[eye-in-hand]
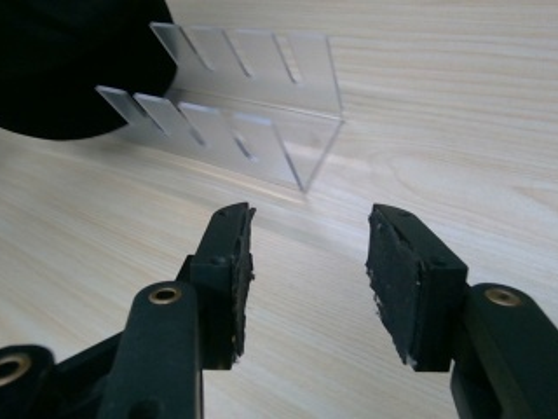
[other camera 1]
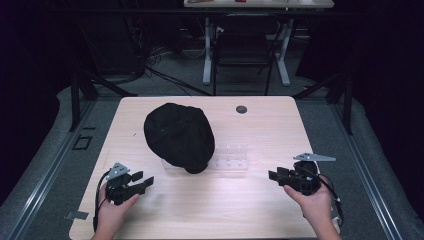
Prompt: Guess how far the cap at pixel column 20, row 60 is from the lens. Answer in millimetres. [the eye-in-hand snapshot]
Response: 212 mm

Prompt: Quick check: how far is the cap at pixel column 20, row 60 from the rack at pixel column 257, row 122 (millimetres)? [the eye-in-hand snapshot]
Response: 142 mm

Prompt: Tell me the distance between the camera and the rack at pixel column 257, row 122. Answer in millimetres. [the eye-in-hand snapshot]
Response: 197 mm

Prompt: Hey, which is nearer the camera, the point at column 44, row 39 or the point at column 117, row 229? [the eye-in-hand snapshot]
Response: the point at column 44, row 39

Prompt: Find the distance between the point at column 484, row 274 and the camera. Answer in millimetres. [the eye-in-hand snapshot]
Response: 195 mm

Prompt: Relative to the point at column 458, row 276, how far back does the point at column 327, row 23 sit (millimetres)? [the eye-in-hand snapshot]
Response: 254 mm

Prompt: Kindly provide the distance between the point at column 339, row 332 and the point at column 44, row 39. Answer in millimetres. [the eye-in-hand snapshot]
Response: 233 mm

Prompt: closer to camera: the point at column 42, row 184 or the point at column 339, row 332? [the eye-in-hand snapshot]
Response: the point at column 339, row 332

